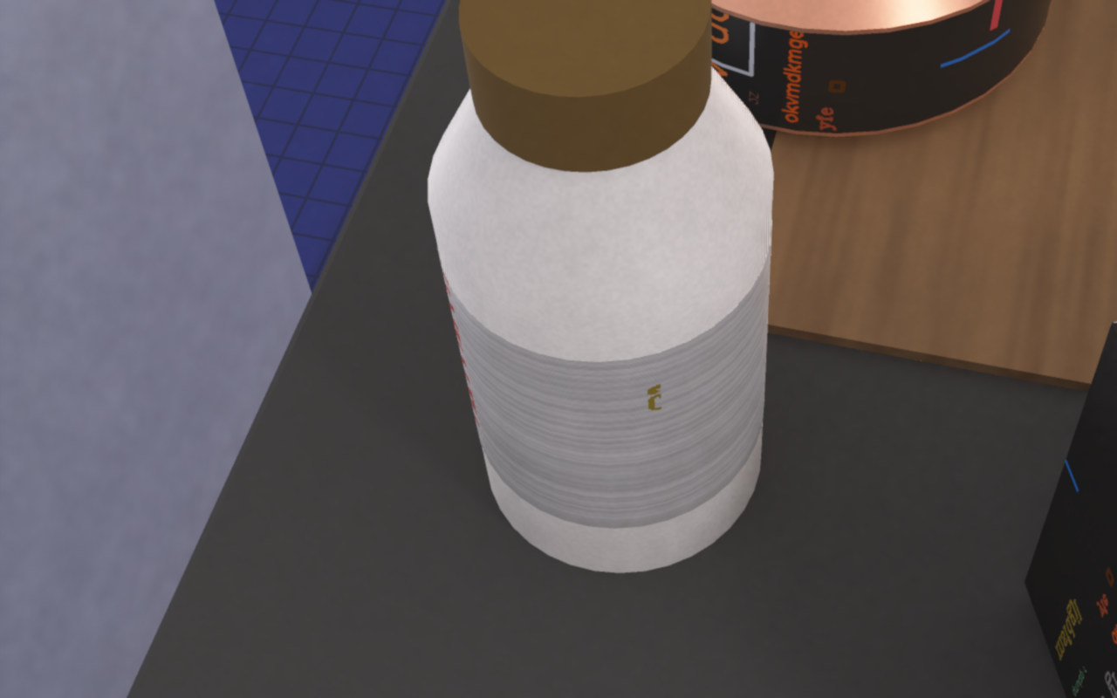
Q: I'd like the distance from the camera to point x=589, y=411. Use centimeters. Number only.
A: 22.7
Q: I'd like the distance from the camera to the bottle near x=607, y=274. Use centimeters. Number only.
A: 20.6
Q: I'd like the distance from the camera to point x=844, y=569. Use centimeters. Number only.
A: 26.4
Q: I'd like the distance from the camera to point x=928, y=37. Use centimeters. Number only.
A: 28.8
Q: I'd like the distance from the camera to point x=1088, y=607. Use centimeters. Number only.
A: 22.8
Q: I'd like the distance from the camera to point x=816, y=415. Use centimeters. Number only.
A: 28.0
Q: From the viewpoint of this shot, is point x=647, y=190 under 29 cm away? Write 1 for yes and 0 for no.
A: 1
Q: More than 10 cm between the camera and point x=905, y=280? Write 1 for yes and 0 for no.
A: 1
